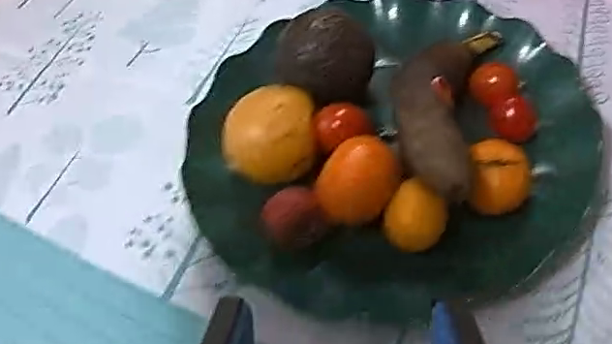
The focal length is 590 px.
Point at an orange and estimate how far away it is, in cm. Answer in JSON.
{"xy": [362, 176], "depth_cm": 28.8}
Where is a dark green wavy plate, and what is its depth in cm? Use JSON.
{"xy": [351, 277], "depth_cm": 29.2}
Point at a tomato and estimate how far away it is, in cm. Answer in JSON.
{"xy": [512, 119], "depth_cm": 32.3}
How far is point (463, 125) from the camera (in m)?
0.345
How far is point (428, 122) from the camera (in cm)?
28.9
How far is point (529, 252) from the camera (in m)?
0.275
